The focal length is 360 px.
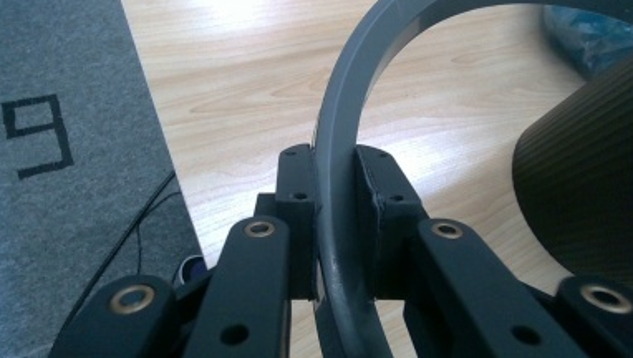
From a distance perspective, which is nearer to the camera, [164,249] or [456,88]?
[456,88]

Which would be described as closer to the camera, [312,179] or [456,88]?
[312,179]

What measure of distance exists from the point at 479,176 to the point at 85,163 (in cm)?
90.6

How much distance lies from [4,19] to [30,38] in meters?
0.092

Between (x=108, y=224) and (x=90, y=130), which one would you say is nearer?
(x=108, y=224)

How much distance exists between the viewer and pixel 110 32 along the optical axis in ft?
3.419

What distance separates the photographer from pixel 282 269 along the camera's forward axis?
65 mm

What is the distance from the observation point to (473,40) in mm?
439

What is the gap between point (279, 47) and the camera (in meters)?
0.366

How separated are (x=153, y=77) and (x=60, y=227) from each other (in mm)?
697

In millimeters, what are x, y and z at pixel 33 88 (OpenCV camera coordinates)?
(-737, -236, 925)

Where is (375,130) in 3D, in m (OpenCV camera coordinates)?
(0.057, -0.048, 0.354)

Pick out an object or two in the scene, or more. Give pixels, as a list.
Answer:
- ring (350, 138)

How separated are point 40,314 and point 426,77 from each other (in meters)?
0.882

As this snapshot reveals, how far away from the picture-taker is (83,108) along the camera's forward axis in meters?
0.936

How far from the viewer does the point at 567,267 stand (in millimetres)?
341

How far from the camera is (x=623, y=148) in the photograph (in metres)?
0.264

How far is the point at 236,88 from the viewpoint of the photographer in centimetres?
33.5
